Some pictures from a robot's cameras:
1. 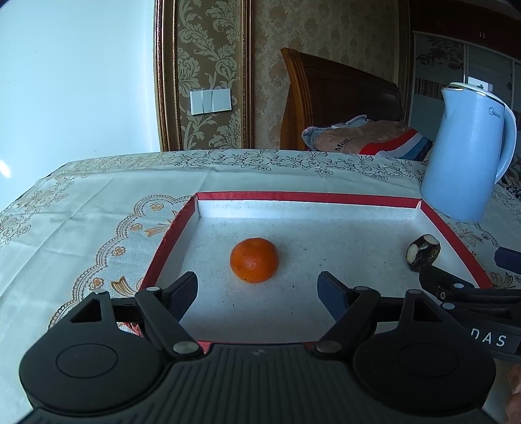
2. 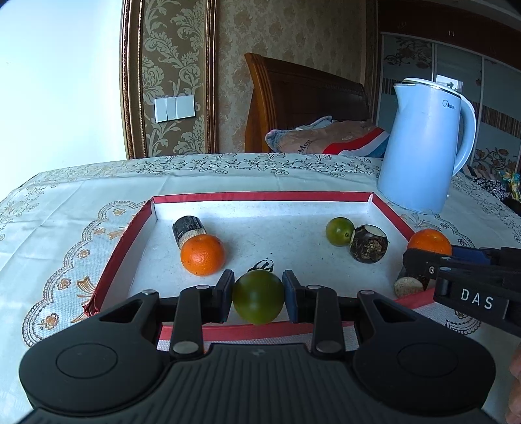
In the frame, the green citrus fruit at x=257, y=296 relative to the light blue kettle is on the left.
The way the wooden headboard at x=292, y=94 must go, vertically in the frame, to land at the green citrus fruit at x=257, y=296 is down.
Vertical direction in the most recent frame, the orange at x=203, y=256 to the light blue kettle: up.
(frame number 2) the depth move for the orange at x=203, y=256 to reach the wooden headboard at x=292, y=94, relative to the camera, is farther
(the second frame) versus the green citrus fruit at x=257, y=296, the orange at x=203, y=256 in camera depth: farther
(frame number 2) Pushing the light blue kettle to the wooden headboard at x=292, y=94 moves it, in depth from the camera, farther
